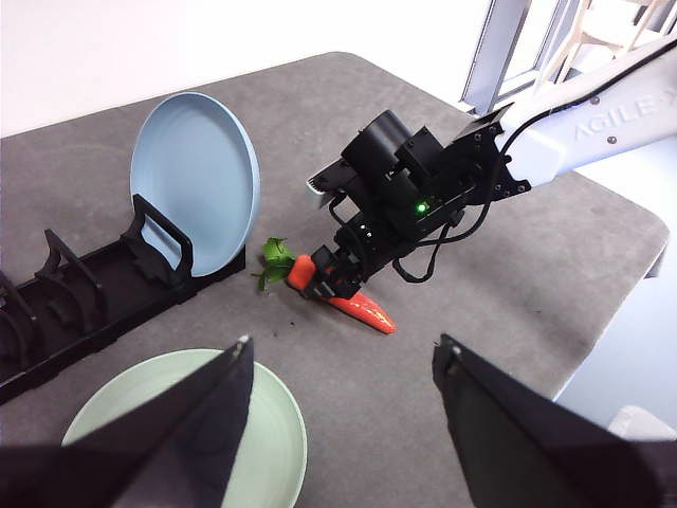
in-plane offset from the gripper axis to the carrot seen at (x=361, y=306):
right: 1.7 cm, then down: 17.3 cm
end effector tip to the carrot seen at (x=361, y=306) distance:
41.2 cm
